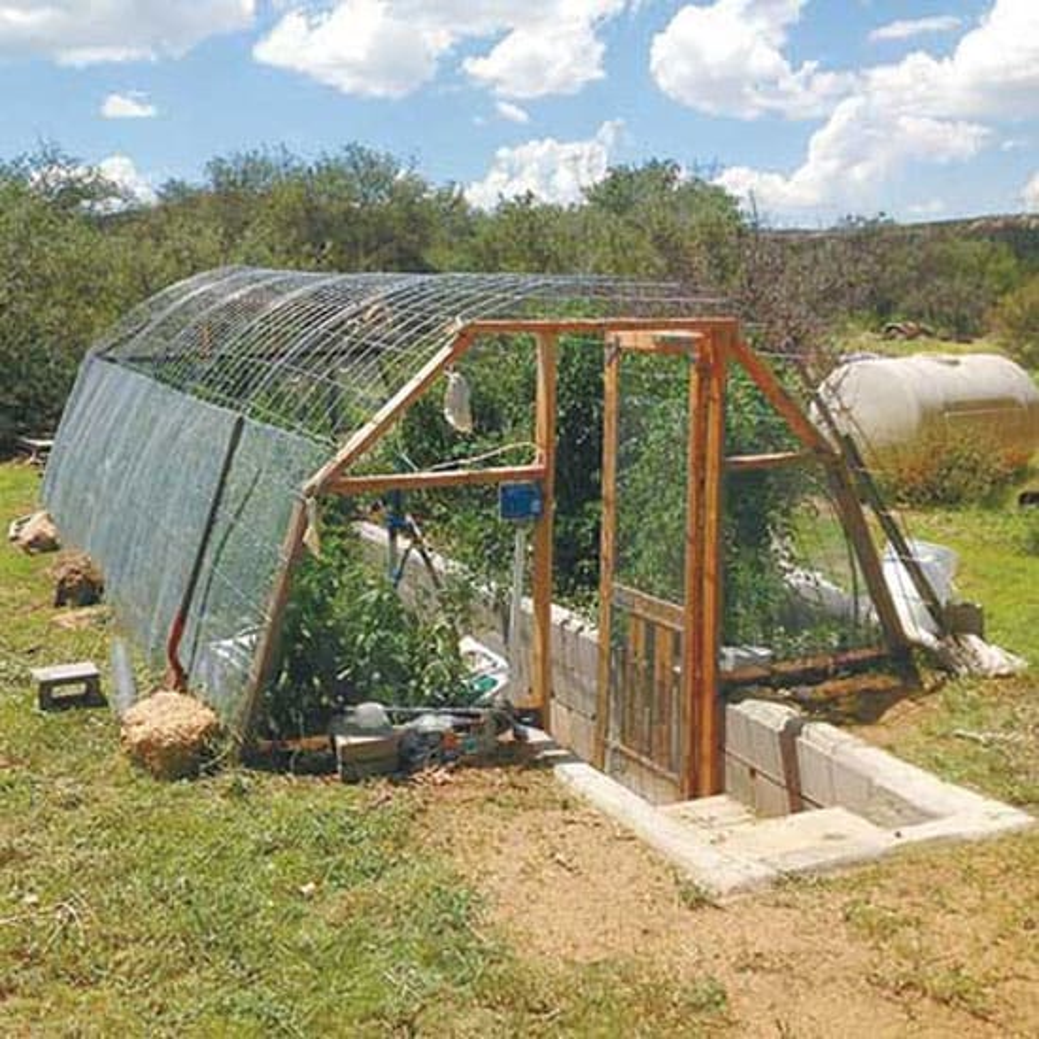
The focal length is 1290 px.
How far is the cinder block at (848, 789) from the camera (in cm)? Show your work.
Endpoints: (834, 763), (867, 816)
Physical size ≈ 30.3 cm
Size in the image = √((867 − 834)² + (816 − 763)²) = 62 px
Depth = focal length × physical size ÷ size in the image = 1290 × 30.3 ÷ 62 = 630.4 cm
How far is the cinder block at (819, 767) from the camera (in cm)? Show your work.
Endpoints: (802, 735), (813, 807)
Physical size ≈ 36.6 cm
Size in the image = √((813 − 802)² + (807 − 735)²) = 73 px
Depth = focal length × physical size ÷ size in the image = 1290 × 36.6 ÷ 73 = 646.8 cm
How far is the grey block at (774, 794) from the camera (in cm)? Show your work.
Endpoints: (764, 776), (764, 817)
Physical size ≈ 21.4 cm
Size in the image = 817 − 776 = 41 px
Depth = focal length × physical size ÷ size in the image = 1290 × 21.4 ÷ 41 = 673.3 cm
